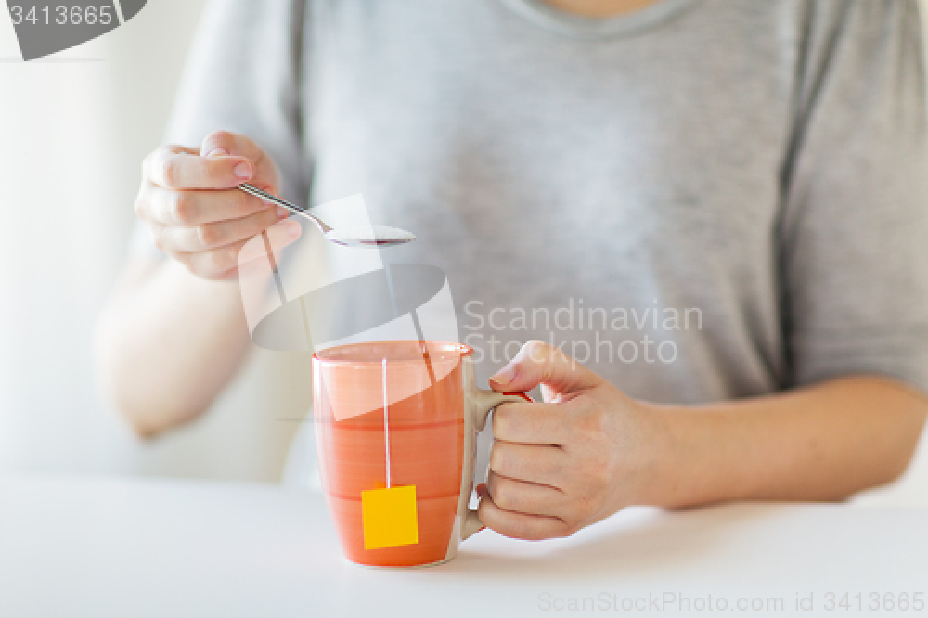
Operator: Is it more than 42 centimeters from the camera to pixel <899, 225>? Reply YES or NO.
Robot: YES
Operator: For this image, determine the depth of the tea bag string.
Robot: 54.8 centimeters
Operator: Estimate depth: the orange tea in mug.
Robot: 55.0 centimeters
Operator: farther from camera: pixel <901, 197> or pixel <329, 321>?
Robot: pixel <901, 197>
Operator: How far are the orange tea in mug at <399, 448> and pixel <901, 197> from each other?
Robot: 45.4 centimeters
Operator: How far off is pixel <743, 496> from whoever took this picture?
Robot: 72.3 centimeters
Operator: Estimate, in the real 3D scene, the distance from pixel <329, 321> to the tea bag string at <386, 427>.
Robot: 11.3 centimeters
